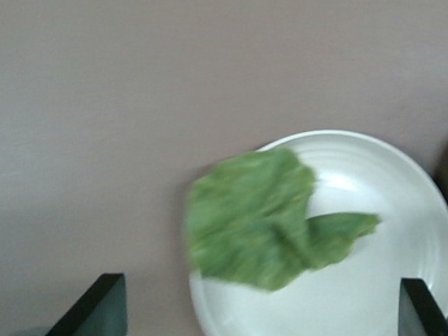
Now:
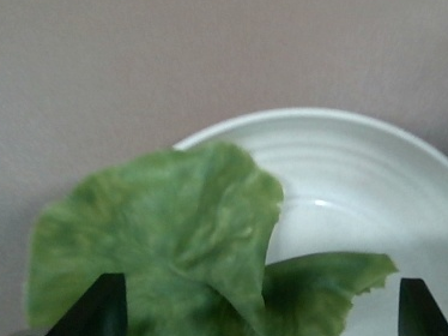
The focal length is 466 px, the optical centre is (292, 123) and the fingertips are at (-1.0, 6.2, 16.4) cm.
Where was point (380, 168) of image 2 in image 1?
[373, 165]
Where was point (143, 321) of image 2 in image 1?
[238, 246]
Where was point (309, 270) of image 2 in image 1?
[331, 221]
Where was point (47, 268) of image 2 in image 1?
[192, 213]
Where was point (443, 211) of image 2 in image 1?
[410, 192]
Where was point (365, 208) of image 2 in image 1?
[364, 187]
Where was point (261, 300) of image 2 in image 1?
[303, 236]
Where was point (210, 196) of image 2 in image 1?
[276, 177]
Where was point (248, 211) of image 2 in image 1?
[297, 186]
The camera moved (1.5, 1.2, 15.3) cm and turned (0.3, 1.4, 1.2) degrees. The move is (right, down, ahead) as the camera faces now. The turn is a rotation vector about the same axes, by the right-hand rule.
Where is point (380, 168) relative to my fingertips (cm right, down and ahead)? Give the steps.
In image 1: (373, 165)
Lens distortion: small
Corrected for the turn = (373, 165) rotated by (-0.3, -1.4, -1.2) degrees = (362, 166)
Disparity in x = 362 - 380 = -18 px
Pixels from centre = 362 - 292 = 70 px
Depth = (focal length * move right - pixels from centre * move ahead) / disparity = (466 * 1.5 - 70 * 15.3) / (-18) = (699 - 1071) / (-18) = -372 / (-18) = 20.7 cm
Right of the camera = (x - centre x) * depth / focal length = (380 - 292) * 20.7 / 466 = 3.9 cm
Down from the camera = (y - centre y) * depth / focal length = (168 - 123) * 20.7 / 466 = 2.0 cm
From the fingertips = (right, down, depth) - fingertips = (3.9, 2.0, 20.7) - (-1.0, 6.2, 16.4) = (4.9, -4.2, 4.3) cm
Between the fingers? no
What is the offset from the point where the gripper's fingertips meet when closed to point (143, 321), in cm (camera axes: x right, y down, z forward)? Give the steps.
In image 1: (238, 246)
Lens distortion: small
Corrected for the turn = (238, 246) rotated by (-0.3, -1.4, -1.2) degrees = (229, 250)
Disparity in x = 229 - 143 = 86 px
Pixels from centre = 229 - 292 = -63 px
Depth = (focal length * move right - pixels from centre * move ahead) / disparity = (466 * 1.5 - (-63) * 15.3) / 86 = (699 - (-963.9)) / 86 = 1662.9 / 86 = 19.3 cm
Right of the camera = (x - centre x) * depth / focal length = (143 - 292) * 19.3 / 466 = -6.2 cm
Down from the camera = (y - centre y) * depth / focal length = (321 - 123) * 19.3 / 466 = 8.2 cm
From the fingertips = (right, down, depth) - fingertips = (-6.2, 8.2, 19.3) - (-1.0, 6.2, 16.4) = (-5.2, 2.0, 2.9) cm
Between the fingers? no
